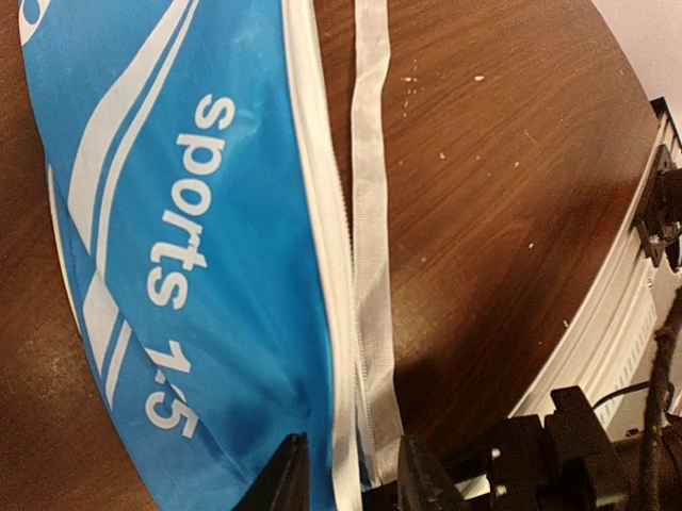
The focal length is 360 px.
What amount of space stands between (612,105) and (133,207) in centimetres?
43.9

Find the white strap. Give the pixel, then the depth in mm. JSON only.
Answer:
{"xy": [371, 213], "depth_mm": 172}

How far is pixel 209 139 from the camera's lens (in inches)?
4.73

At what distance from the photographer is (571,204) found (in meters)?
0.239

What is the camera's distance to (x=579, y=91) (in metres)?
0.266

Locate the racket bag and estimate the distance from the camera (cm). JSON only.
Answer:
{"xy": [192, 213], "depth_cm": 11.8}

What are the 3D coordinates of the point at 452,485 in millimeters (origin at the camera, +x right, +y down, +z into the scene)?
(22, 46, 64)

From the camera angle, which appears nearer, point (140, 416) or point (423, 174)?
point (140, 416)

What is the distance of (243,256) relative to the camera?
0.126 metres

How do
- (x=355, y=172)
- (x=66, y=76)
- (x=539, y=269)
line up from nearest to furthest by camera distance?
(x=66, y=76) < (x=355, y=172) < (x=539, y=269)

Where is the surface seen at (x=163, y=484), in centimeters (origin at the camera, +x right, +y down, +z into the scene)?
(-8.2, 9.6, 12.3)

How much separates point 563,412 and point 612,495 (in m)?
0.044

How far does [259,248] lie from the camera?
12.8cm

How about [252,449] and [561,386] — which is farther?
[561,386]

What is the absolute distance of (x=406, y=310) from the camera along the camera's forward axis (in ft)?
0.581

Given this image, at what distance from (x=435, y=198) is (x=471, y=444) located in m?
0.125

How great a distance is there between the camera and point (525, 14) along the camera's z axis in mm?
248

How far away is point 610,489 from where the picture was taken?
0.076 meters

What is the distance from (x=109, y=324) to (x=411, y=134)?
17.2 cm
